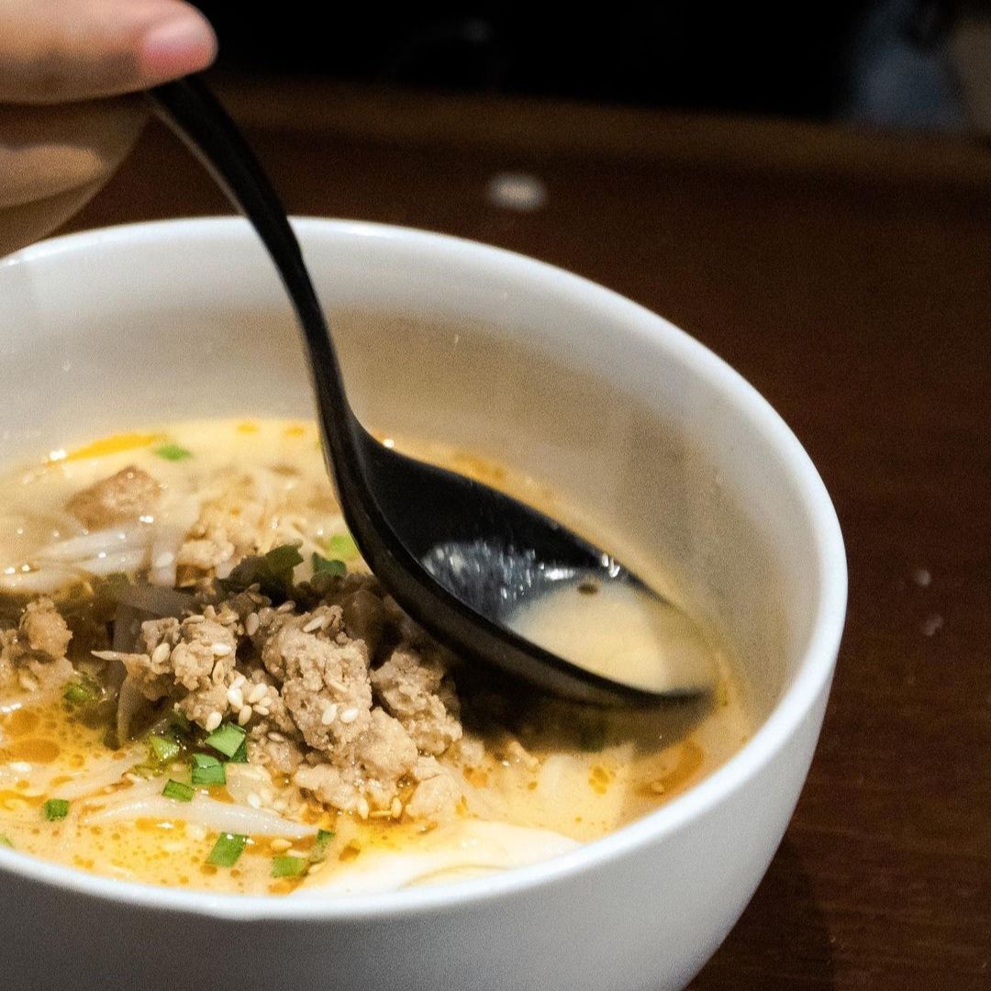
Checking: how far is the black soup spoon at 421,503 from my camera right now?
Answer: About 29.8cm
